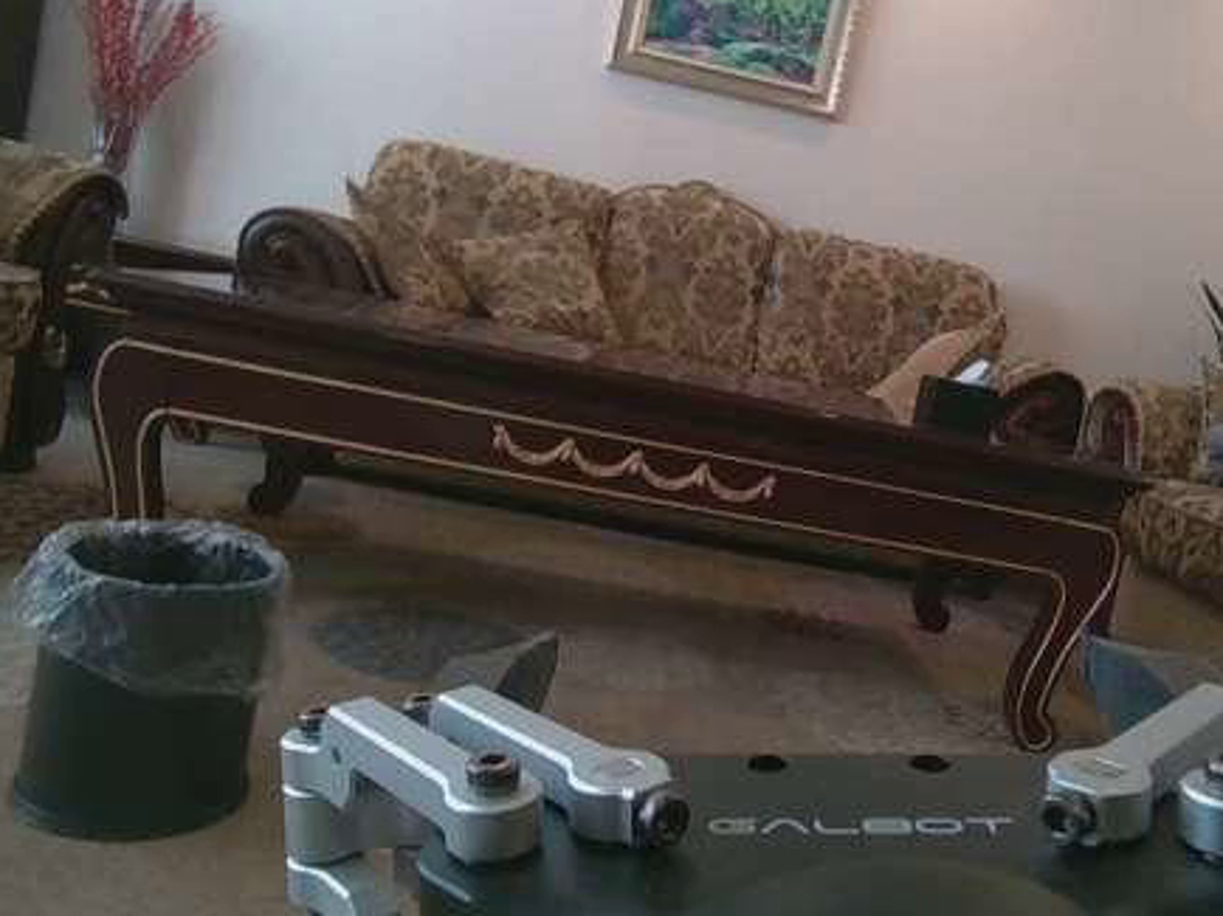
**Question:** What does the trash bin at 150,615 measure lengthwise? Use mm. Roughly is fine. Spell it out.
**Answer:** three hundred thirty-eight millimetres

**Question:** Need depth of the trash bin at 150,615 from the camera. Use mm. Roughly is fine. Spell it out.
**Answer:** one thousand sixty-one millimetres

